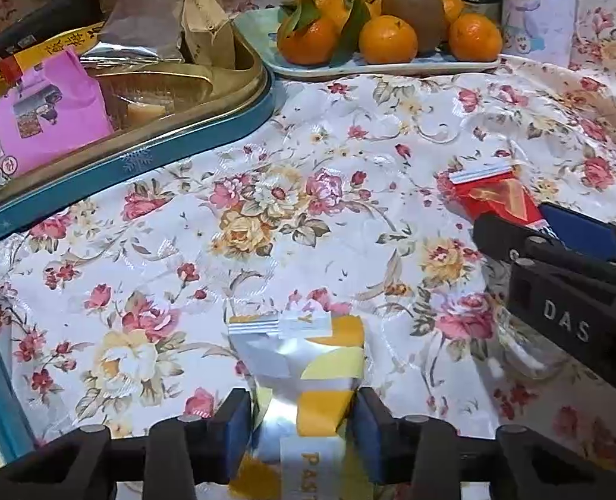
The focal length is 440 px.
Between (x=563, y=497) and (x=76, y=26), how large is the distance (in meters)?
0.378

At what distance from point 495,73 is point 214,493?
0.329 metres

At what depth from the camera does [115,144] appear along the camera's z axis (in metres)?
0.215

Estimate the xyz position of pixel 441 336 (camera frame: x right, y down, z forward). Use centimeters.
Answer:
(5.7, 3.6, 18.1)

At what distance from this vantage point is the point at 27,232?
0.212 m

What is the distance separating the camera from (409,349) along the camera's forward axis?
177 mm

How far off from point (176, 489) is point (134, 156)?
7.57 inches

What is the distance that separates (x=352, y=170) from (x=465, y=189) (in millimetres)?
61

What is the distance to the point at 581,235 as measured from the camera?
0.627 feet

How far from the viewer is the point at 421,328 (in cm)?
18.3

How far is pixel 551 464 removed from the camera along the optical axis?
0.073 metres

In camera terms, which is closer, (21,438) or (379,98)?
(21,438)

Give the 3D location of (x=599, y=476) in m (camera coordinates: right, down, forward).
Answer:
(0.055, 0.040, 0.061)

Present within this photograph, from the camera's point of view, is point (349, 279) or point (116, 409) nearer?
point (116, 409)

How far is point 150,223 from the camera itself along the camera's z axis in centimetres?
21.4

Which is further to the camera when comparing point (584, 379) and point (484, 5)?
point (484, 5)

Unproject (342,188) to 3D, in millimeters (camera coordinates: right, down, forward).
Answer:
(18, -32, 229)

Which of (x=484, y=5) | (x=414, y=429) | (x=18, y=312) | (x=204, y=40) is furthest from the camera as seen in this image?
(x=484, y=5)

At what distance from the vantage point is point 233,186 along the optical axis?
0.744 feet

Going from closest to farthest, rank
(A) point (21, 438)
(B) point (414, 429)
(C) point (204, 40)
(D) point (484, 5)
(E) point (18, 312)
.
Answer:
(B) point (414, 429), (A) point (21, 438), (E) point (18, 312), (C) point (204, 40), (D) point (484, 5)

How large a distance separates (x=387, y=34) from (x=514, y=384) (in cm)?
23.0

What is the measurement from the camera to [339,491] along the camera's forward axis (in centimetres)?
13.0

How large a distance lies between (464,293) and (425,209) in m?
0.051
